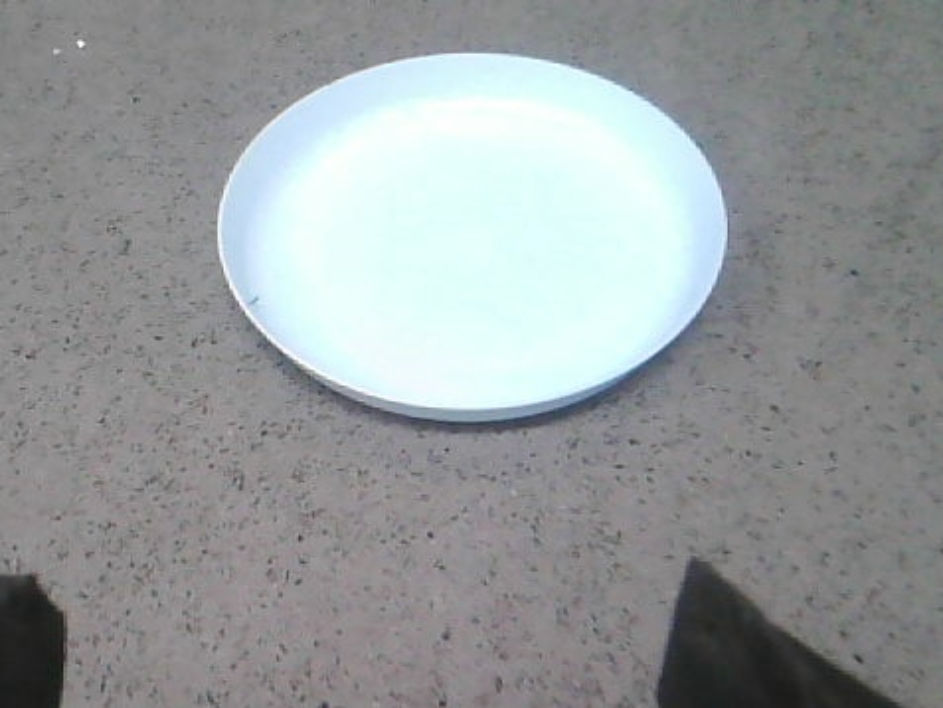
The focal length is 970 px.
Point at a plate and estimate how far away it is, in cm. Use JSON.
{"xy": [467, 236], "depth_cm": 37.4}
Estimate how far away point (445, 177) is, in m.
0.393
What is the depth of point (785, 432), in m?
0.315
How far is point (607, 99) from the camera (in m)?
0.391
